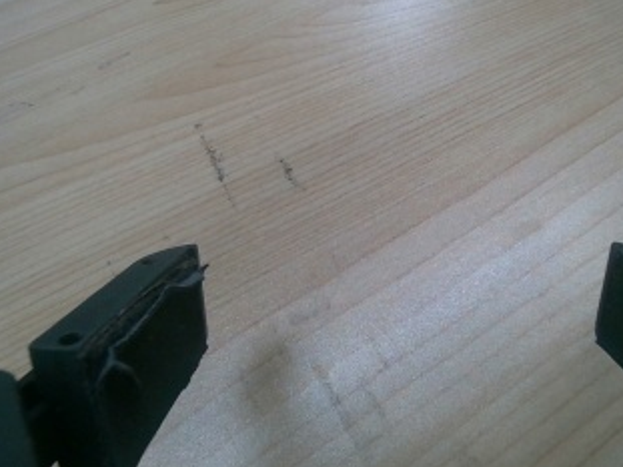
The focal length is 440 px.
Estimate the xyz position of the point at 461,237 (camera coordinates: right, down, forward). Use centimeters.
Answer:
(4.6, 0.1, 12.9)

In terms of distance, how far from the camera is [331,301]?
126 millimetres

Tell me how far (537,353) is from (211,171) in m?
0.118

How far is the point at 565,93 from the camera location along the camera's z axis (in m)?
0.147

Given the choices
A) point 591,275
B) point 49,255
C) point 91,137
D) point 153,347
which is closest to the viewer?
point 153,347

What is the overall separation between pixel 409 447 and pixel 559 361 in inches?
1.78

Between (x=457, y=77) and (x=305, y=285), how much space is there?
0.097 meters

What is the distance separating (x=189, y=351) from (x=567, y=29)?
178mm

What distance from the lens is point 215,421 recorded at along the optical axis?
117mm

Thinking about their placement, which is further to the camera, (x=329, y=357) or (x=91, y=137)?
(x=91, y=137)

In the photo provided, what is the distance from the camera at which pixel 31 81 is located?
0.632 feet

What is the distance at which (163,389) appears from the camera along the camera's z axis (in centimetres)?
7.7

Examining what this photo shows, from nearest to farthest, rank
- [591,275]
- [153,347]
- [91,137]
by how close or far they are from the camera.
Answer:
[153,347]
[591,275]
[91,137]

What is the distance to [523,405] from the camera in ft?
0.343

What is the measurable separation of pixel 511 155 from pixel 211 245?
103 millimetres

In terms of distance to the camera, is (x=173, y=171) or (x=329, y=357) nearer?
(x=329, y=357)

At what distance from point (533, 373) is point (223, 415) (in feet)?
0.270

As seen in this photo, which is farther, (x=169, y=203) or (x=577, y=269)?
(x=169, y=203)

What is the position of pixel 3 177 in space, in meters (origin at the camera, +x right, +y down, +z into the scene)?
(-0.112, -0.020, 0.169)

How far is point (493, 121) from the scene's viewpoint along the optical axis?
0.481ft

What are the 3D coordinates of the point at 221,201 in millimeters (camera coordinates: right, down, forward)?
(-30, -11, 149)

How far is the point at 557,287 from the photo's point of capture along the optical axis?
117 mm

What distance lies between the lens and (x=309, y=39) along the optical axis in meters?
0.180
